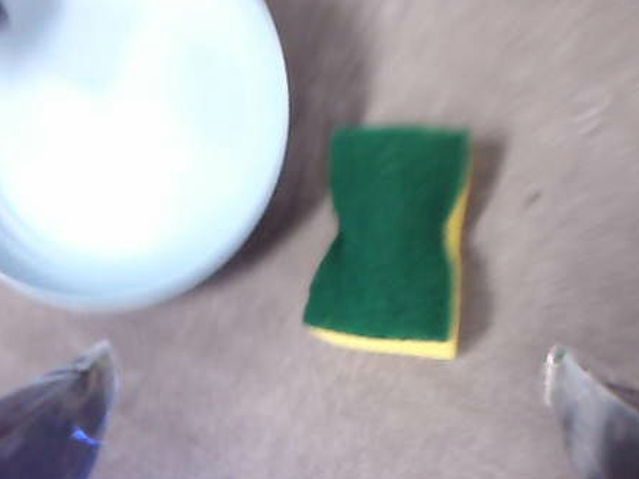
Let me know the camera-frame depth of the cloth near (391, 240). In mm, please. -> I'd estimate 287 mm.
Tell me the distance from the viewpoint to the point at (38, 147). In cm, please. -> It's 36.5 cm away.
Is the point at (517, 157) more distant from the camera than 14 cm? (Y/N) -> Y
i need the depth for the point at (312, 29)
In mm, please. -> Looks like 386 mm.
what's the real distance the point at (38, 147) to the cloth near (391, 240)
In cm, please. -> It's about 20.8 cm.
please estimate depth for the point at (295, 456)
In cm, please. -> It's roughly 30.2 cm from the lens.
